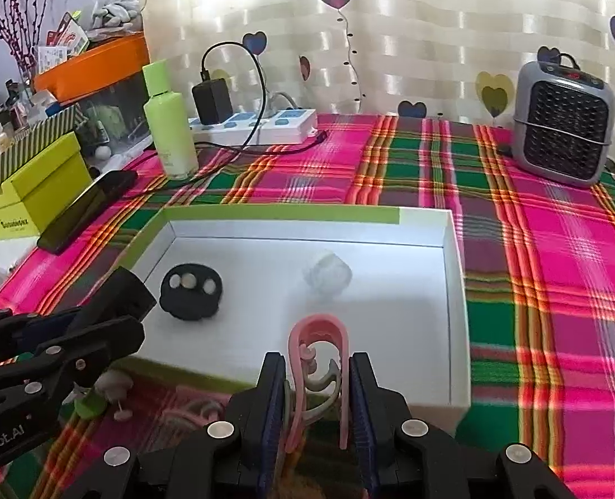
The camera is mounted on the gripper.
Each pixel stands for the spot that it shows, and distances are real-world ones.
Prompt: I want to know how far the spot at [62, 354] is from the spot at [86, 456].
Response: Best guess: 0.109 meters.

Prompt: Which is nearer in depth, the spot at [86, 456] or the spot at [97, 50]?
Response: It looks like the spot at [86, 456] is nearer.

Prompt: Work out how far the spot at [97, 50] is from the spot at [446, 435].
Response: Straight line: 0.652 meters.

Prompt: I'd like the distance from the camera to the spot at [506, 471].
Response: Approximately 0.054 meters.

